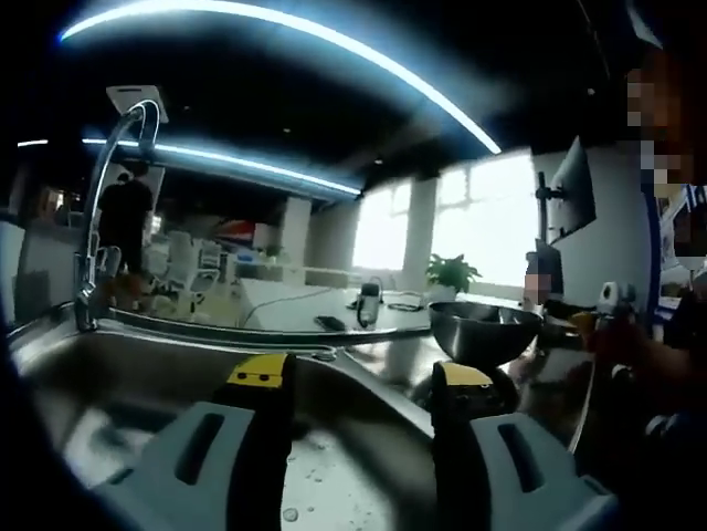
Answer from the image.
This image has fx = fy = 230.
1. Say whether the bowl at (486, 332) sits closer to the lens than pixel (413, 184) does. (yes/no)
yes
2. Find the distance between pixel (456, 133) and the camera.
9.4 ft
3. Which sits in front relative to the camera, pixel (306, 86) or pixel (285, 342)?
pixel (285, 342)
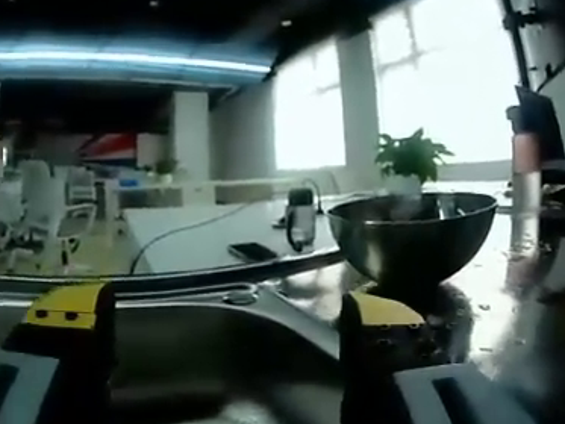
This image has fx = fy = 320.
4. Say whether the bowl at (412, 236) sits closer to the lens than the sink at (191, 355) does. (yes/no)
yes
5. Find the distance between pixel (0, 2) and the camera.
5.5 ft
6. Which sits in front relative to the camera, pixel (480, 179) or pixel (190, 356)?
pixel (190, 356)
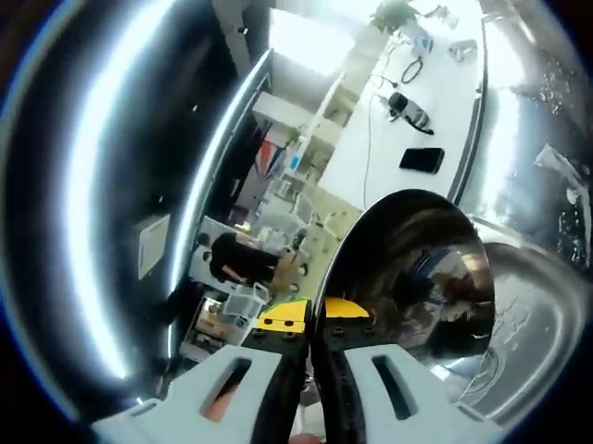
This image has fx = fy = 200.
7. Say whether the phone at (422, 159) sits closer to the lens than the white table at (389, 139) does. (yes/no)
yes
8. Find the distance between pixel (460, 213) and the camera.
0.5 ft
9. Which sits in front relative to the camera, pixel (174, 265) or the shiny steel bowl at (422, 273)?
the shiny steel bowl at (422, 273)
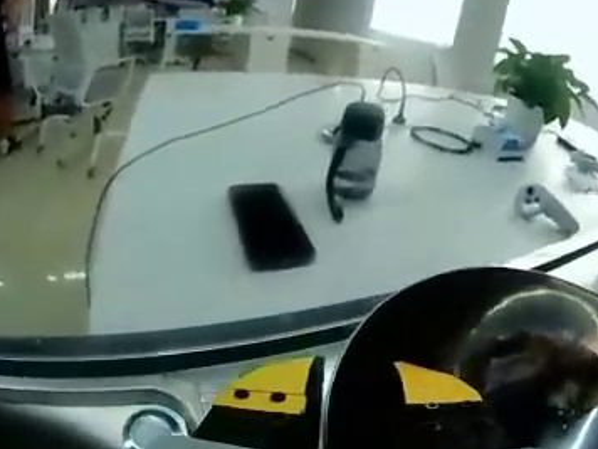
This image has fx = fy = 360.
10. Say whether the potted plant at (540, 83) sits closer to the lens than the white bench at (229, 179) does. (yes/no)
no
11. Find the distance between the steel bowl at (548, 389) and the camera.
0.5 ft
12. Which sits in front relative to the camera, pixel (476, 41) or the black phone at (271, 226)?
the black phone at (271, 226)
